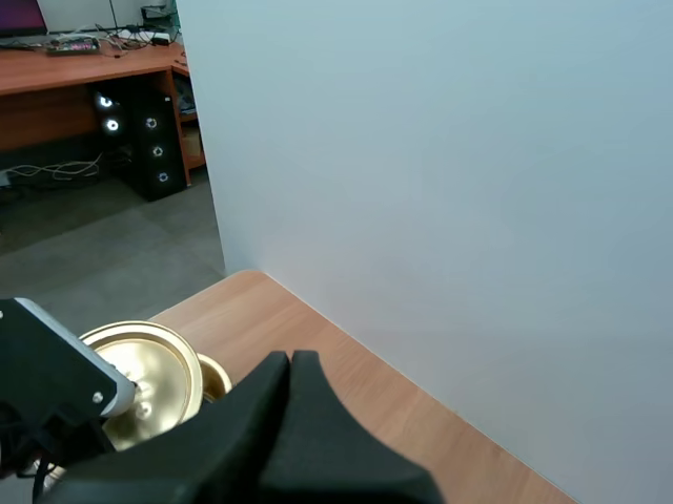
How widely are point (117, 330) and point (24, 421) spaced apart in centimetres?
21.4

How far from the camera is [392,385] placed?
25.04 inches

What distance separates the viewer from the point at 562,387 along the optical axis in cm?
45.4

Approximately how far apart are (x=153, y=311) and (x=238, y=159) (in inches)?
45.85

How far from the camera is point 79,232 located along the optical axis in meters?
2.026

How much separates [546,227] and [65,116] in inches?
104.89

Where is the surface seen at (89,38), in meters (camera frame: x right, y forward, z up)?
(-1.316, 2.130, 1.154)

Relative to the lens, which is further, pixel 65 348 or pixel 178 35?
pixel 178 35

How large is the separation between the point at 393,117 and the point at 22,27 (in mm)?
2455

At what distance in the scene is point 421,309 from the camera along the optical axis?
55.5 cm

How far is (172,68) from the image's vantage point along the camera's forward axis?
2.074 metres

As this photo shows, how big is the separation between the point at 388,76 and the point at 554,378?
1.250ft

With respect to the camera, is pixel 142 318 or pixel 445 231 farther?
pixel 142 318

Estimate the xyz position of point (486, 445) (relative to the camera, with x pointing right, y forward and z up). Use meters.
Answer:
(0.207, 0.568, -0.267)

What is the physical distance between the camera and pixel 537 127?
1.153ft

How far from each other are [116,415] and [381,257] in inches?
14.66

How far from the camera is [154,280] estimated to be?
1.774 metres

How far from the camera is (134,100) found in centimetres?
204.5

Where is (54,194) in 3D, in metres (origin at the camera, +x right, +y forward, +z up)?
(-1.622, 2.297, 0.351)

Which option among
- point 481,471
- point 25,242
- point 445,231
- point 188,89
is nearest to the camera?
point 445,231

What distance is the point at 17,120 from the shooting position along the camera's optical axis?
83.56 inches

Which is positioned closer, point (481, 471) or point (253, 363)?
point (481, 471)

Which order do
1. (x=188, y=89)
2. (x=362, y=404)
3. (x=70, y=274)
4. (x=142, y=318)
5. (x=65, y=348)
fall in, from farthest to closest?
(x=188, y=89) → (x=70, y=274) → (x=142, y=318) → (x=362, y=404) → (x=65, y=348)
